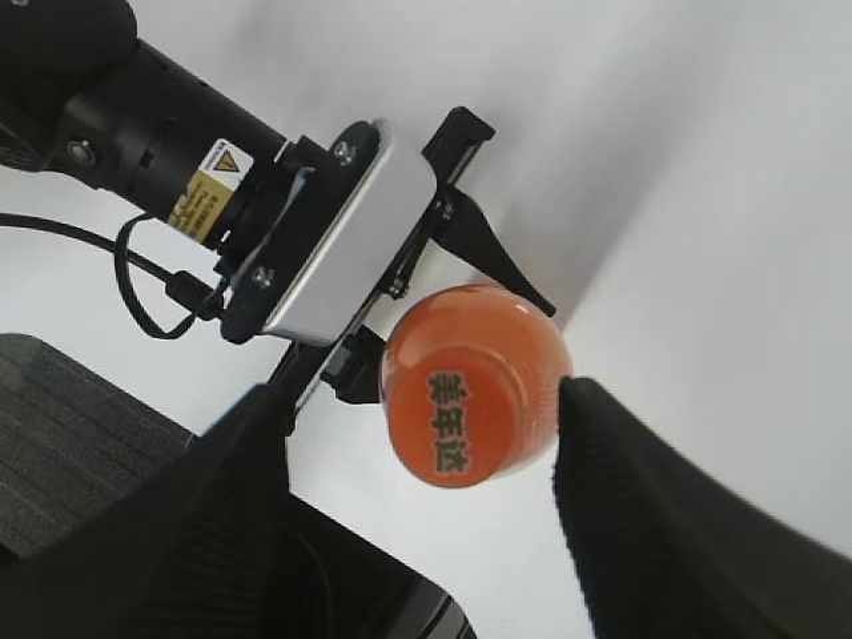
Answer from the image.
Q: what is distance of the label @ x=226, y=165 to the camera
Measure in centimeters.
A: 24.0 cm
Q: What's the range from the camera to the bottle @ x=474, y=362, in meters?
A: 0.143 m
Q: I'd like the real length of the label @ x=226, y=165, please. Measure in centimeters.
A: 4.0 cm
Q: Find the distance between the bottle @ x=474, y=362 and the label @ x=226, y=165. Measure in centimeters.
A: 14.2 cm
